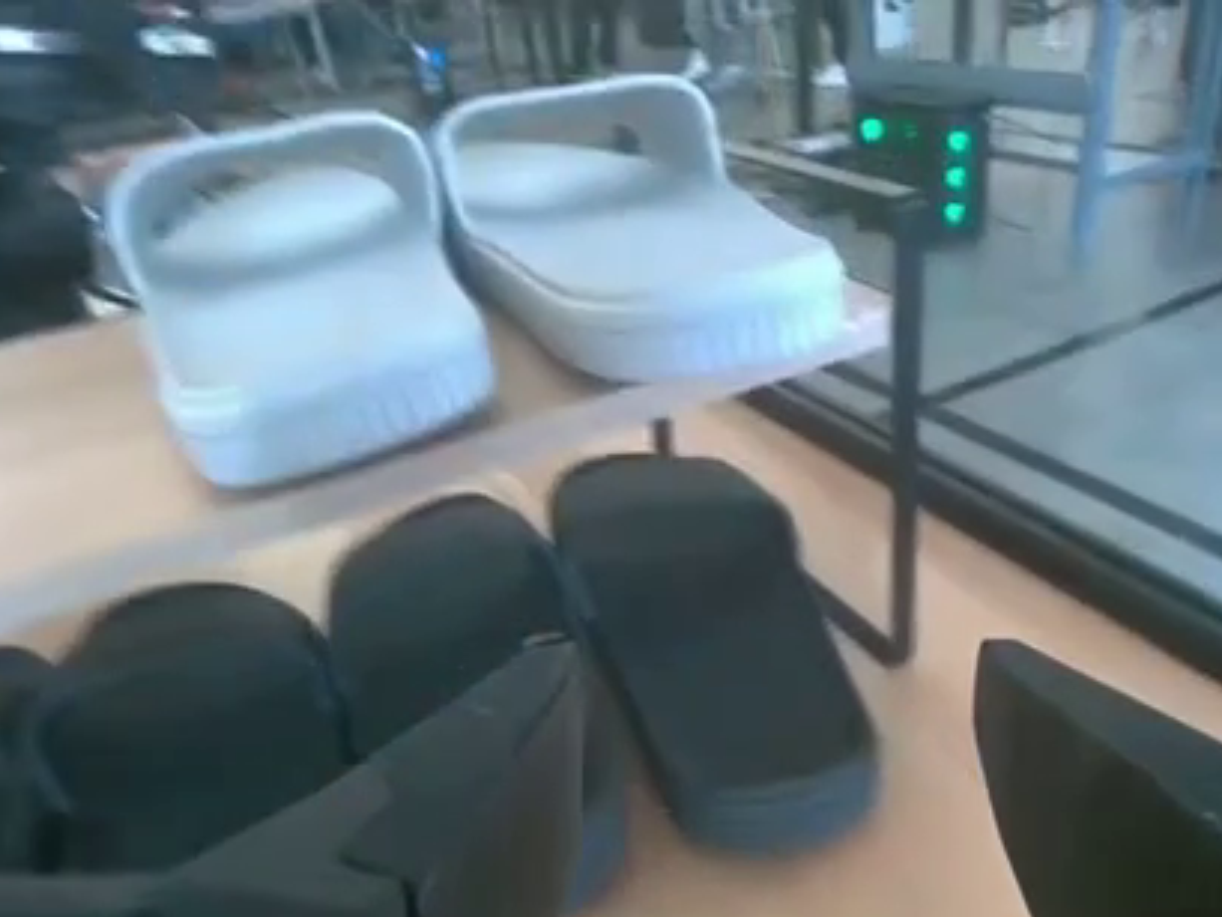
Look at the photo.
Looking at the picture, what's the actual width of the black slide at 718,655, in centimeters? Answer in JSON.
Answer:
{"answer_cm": 7.9}
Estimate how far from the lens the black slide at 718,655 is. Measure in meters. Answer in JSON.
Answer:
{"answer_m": 0.346}
